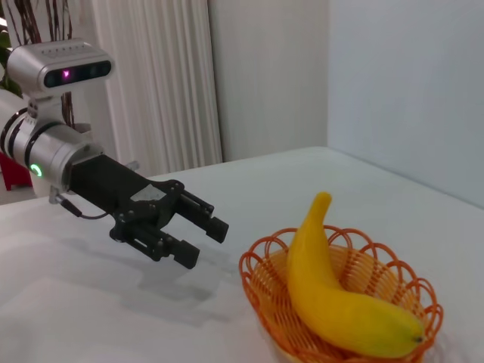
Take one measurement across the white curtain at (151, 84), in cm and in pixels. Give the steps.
True span: about 42.2 cm
Edge pixels: (107, 89), (212, 79)
Span in pixels = sqrt((212 - 107)^2 + (89 - 79)^2) = 105 px
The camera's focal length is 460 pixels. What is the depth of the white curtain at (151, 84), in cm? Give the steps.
Depth = focal length * true span / span in pixels = 460 * 42.2 / 105 = 184.9 cm
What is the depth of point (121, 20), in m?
1.706
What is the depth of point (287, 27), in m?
1.274
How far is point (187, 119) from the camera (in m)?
1.935
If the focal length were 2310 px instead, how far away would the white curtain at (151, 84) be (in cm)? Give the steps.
Depth = focal length * true span / span in pixels = 2310 * 42.2 / 105 = 928.4 cm
